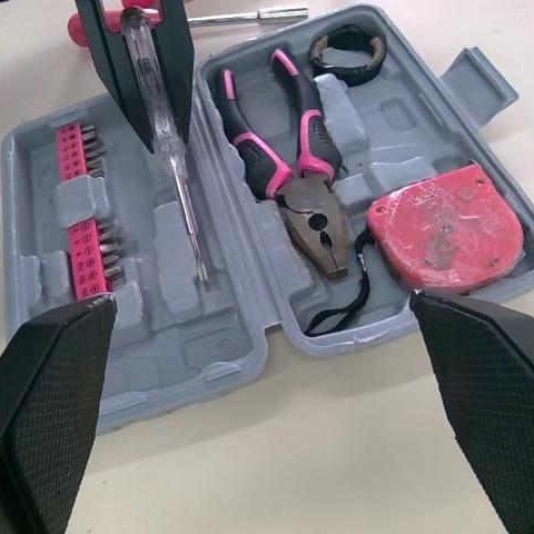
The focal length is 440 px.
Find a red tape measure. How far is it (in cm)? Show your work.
Location: (444, 229)
Edges: (387, 262), (509, 206)
Apparent span = √((509 − 387)² + (262 − 206)²) = 134 px
Physical span ≈ 5.7 cm
Distance = focal length × physical span ÷ apparent span = 440 × 5.7 ÷ 134 = 18.7 cm
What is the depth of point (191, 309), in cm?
20.1
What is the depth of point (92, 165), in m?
0.256
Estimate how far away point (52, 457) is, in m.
0.065
